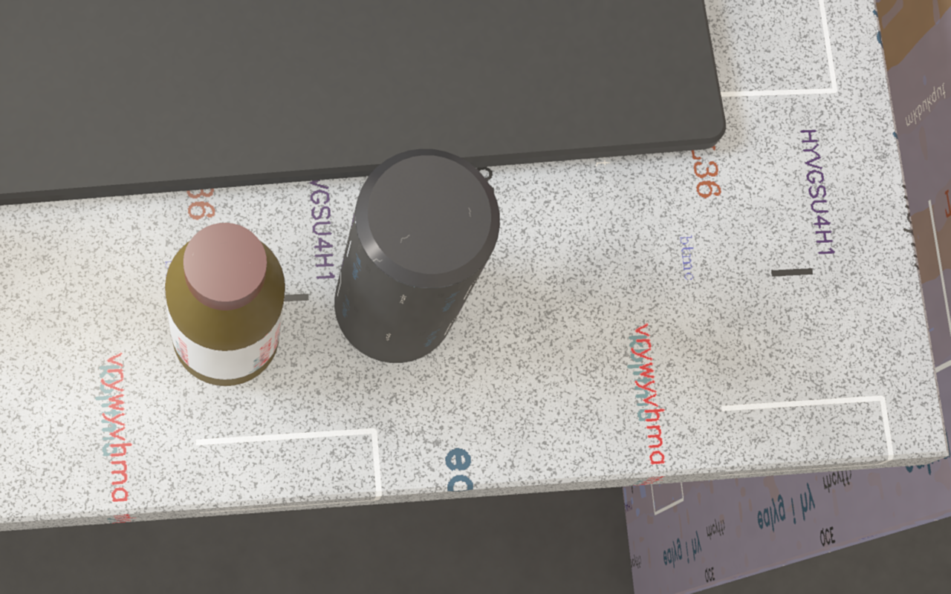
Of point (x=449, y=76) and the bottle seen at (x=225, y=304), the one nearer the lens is the bottle seen at (x=225, y=304).
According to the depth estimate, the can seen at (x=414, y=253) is 58.4 cm from the camera.
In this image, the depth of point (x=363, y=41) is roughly 73.4 cm.
